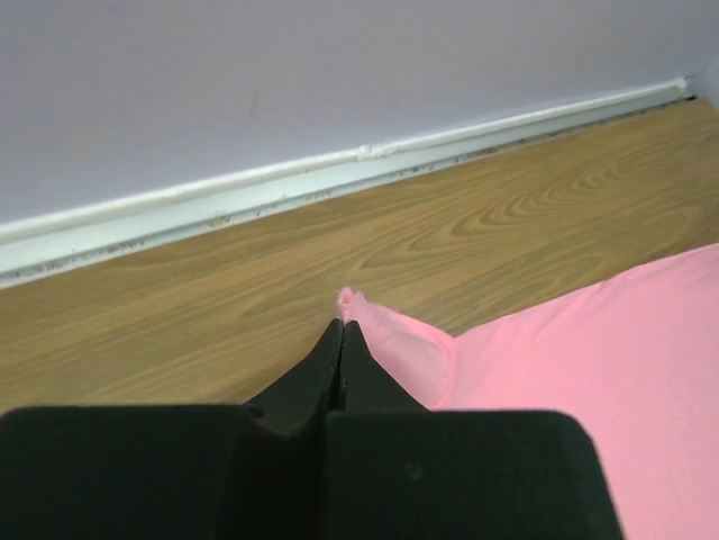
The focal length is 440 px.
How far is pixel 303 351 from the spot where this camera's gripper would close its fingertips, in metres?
0.164

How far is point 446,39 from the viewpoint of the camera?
1.098ft

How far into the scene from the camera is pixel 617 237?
43.8 centimetres

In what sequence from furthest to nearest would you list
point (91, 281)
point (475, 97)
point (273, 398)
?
point (475, 97)
point (91, 281)
point (273, 398)

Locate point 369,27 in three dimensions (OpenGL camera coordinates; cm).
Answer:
(0.4, 16.5, -29.1)

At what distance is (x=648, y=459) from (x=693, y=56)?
532 mm

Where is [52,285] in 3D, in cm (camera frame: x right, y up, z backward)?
(-20.1, -0.6, -28.1)

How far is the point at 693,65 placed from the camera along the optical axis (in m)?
0.597

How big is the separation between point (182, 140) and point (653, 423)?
0.421 metres

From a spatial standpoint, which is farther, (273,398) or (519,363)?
(519,363)

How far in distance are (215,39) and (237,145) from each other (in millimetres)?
92

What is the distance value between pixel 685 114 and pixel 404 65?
1.512 feet

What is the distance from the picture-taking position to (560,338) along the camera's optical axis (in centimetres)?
36.7

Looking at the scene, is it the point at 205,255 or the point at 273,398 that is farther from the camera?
the point at 205,255

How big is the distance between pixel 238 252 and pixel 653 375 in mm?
361

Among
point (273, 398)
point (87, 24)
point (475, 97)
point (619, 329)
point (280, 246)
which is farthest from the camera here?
point (475, 97)

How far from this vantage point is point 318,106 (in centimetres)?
33.6

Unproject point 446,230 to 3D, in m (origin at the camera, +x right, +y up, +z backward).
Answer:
(0.073, 0.040, -0.385)

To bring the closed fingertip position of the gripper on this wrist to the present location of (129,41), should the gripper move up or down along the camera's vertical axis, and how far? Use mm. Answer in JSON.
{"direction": "up", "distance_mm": 140}

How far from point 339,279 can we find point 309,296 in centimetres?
2.8

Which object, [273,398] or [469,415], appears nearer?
[469,415]

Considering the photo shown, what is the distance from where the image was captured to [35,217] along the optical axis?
300 millimetres

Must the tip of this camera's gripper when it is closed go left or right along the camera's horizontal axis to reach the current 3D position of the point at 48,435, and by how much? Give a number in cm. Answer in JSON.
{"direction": "left", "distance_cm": 1.8}

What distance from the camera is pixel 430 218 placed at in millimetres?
385

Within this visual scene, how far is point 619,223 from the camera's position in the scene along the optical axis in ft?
1.467

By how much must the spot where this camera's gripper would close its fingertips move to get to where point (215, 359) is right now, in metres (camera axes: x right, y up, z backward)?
(-0.091, -0.038, -0.139)

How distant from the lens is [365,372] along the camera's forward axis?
9.8 cm
